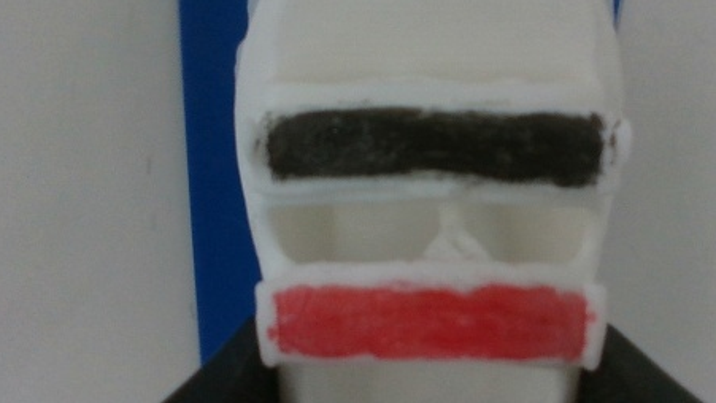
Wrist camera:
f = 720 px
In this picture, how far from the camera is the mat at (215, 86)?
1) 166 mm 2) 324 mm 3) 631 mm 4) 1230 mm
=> 1) 166 mm
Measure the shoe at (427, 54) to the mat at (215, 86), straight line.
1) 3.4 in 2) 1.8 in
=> 1) 3.4 in
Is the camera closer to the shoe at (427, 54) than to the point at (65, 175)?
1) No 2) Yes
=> 2) Yes
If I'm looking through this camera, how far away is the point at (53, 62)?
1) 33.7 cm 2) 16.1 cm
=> 2) 16.1 cm
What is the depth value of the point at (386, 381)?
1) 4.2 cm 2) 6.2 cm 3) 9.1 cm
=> 3) 9.1 cm
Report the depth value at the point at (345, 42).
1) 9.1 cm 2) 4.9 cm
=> 1) 9.1 cm
